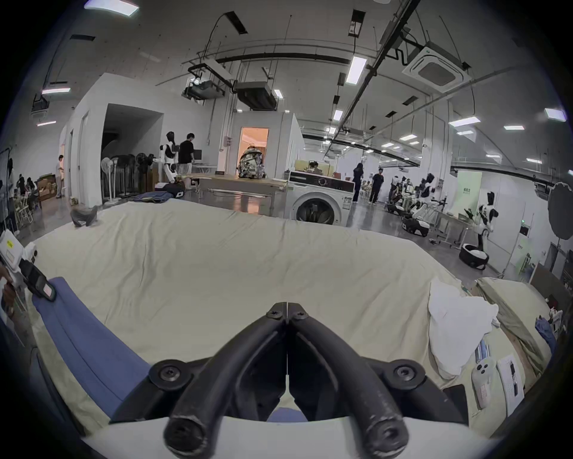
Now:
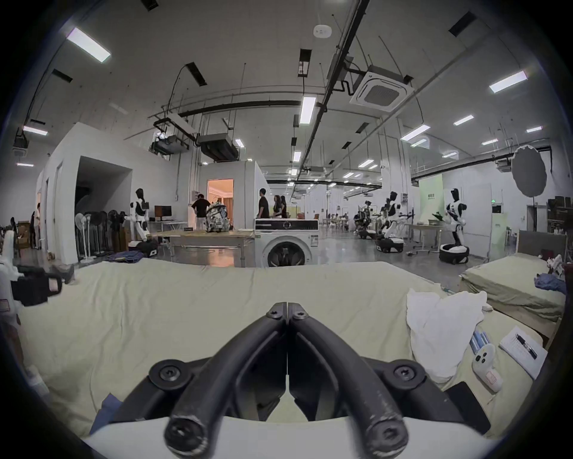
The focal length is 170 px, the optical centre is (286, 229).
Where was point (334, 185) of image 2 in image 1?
[371, 151]
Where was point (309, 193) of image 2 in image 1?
[344, 155]
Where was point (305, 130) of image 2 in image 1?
[350, 90]
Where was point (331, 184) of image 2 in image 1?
[368, 150]
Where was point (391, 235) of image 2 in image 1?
[418, 217]
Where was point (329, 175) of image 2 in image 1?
[367, 141]
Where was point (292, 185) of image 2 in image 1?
[328, 143]
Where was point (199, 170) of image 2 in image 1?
[233, 116]
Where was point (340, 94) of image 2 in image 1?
[393, 62]
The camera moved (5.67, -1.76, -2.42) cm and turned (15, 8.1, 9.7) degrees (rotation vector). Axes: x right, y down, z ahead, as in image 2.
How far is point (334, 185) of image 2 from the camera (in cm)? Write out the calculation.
Match in image 1: (371, 151)
Lens distortion: too large to triangulate
Depth: about 719.3 cm
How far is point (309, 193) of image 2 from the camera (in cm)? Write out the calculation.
Match in image 1: (344, 155)
Lens distortion: too large to triangulate
Depth: about 732.3 cm
